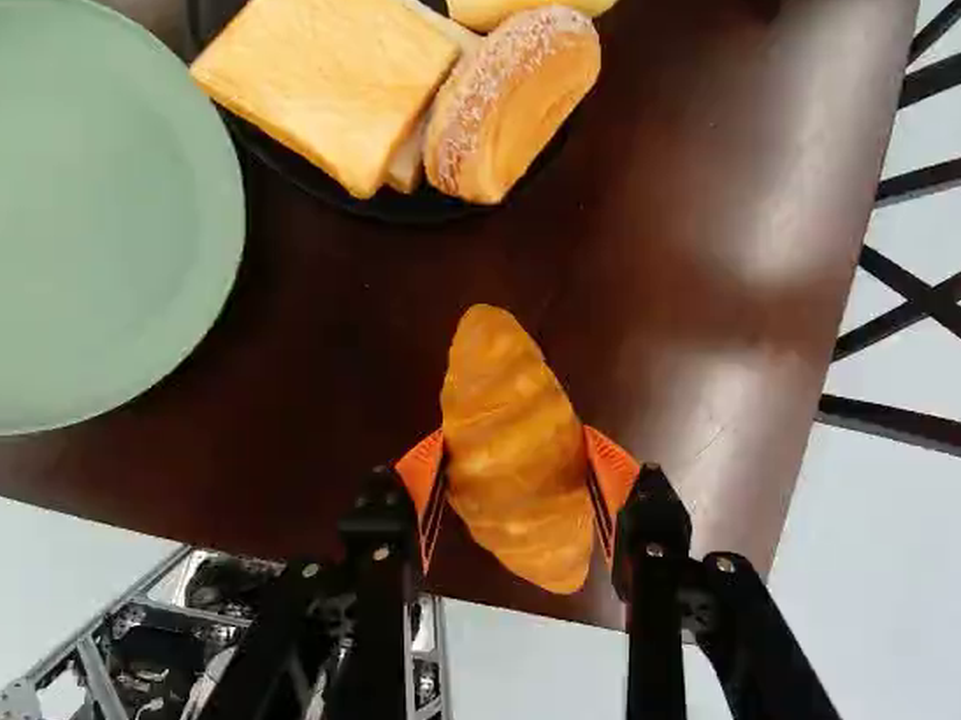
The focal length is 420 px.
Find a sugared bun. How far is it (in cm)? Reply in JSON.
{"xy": [512, 106], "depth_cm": 23.5}
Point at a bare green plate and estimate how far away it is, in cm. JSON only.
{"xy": [69, 223], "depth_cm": 23.7}
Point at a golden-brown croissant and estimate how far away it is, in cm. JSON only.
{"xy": [515, 434], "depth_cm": 16.6}
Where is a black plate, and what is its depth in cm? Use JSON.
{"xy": [259, 139], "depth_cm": 24.9}
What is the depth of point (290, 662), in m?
0.10
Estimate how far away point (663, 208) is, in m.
0.32
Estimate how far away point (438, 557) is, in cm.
29.3
